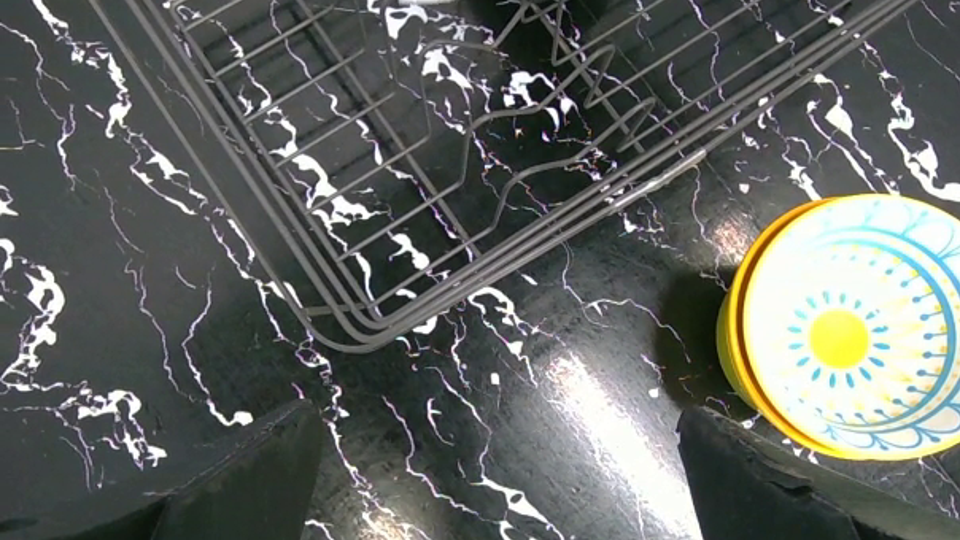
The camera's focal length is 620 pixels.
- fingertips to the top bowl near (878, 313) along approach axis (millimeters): 137
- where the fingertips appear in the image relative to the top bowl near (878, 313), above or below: below
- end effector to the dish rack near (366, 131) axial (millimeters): 237
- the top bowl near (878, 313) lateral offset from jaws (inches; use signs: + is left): -8
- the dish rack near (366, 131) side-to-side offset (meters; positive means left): 0.08
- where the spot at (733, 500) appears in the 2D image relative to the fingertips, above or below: below
